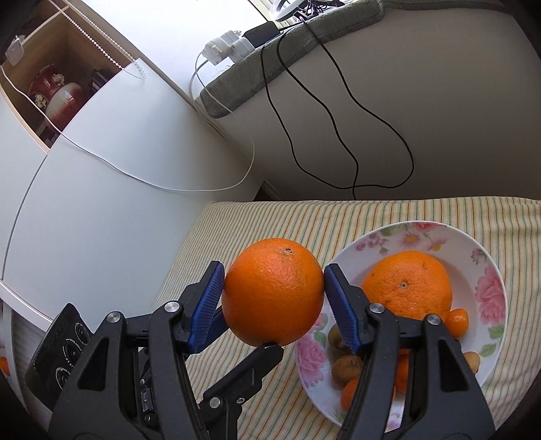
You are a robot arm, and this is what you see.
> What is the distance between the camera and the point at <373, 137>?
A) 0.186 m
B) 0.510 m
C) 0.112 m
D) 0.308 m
D
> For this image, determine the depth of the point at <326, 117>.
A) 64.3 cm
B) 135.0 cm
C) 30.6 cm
C
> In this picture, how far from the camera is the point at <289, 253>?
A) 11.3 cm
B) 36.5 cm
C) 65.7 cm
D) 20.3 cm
A
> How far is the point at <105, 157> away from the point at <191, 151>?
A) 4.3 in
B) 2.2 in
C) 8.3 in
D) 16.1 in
C
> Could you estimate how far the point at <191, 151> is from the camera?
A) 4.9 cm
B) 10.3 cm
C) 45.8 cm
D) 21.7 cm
C
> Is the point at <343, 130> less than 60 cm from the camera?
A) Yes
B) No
A
